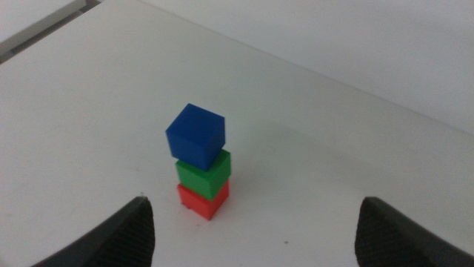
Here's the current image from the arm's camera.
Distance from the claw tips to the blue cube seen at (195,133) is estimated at 25.7 cm.
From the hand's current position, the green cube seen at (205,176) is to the left.
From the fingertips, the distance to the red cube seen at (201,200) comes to 31.9 cm.
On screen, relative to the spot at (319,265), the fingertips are higher.
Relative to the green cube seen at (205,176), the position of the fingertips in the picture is lower.
